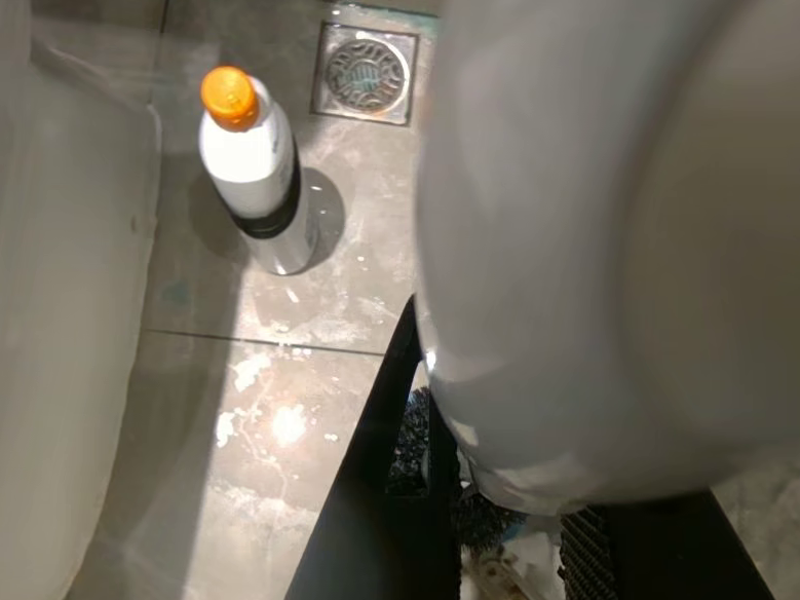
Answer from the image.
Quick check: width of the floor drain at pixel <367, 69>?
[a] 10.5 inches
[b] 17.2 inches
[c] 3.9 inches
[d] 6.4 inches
[c]

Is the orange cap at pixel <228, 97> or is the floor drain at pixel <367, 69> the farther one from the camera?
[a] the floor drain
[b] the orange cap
[a]

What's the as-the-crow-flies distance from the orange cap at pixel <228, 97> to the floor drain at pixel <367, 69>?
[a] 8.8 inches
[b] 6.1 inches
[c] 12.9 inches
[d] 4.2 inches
[c]

